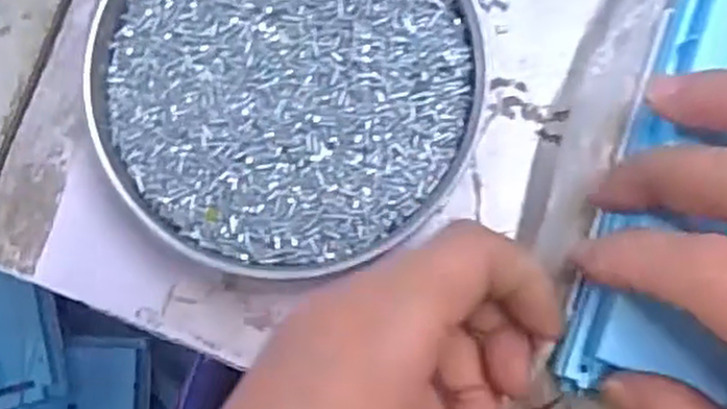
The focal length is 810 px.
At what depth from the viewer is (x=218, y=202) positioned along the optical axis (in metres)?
0.28

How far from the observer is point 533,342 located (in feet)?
0.82

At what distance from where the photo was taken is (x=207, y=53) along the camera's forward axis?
28.7 centimetres

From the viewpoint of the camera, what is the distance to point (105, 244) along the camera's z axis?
293 millimetres

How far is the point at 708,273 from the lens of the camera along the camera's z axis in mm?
192

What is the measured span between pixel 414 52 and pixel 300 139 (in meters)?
0.05

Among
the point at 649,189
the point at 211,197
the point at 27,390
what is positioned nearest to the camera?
the point at 649,189

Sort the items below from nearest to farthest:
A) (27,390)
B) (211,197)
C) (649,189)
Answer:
(649,189) < (211,197) < (27,390)

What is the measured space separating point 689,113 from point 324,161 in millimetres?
120

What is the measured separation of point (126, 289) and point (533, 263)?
146mm

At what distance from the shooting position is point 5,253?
0.29 m

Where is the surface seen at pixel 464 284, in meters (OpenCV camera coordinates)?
(0.027, 0.021, 0.224)

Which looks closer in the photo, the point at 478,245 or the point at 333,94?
the point at 478,245

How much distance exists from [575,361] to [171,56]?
169 millimetres

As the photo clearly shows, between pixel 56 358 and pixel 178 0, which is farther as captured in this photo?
pixel 56 358

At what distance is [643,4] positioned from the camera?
263mm

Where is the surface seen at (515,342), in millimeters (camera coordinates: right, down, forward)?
(46, 42, 253)

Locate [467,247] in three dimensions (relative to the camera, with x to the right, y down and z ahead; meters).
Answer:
(0.028, 0.012, 0.226)

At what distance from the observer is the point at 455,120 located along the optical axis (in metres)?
0.28

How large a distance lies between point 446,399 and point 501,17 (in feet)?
0.45

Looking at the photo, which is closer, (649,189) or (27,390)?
(649,189)

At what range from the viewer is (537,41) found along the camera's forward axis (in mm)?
297

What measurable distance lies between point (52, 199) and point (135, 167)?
0.04 meters
